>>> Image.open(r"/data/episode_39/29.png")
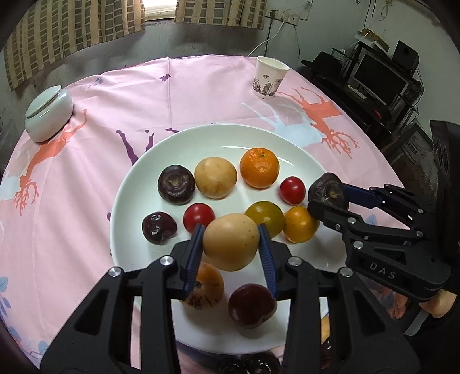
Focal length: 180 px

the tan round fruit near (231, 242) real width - 1.3 inches
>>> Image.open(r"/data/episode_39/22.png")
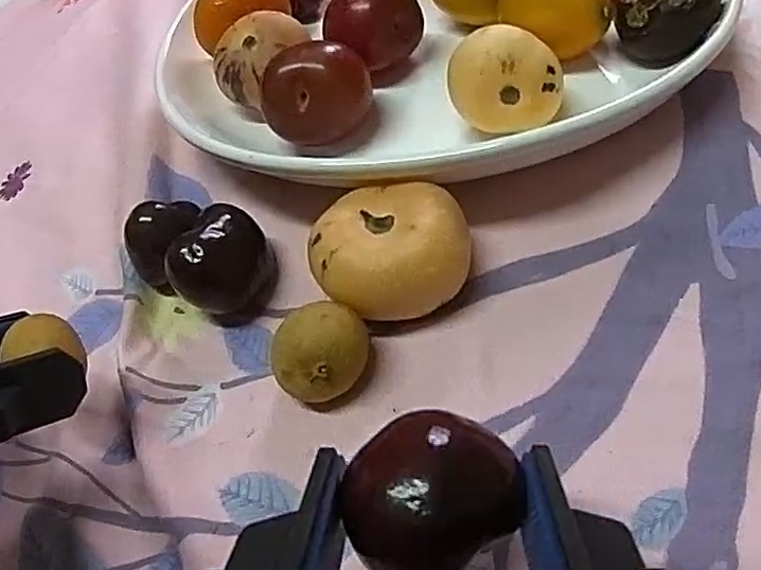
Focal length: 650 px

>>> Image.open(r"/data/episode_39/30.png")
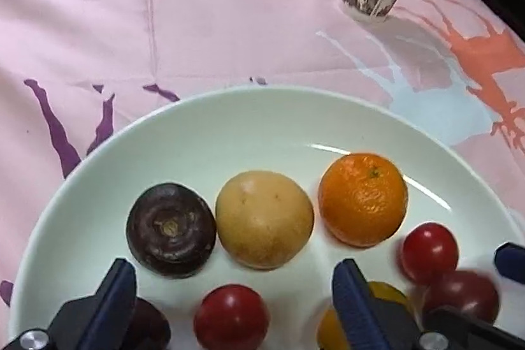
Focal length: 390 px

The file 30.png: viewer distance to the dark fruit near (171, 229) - 6.6 inches
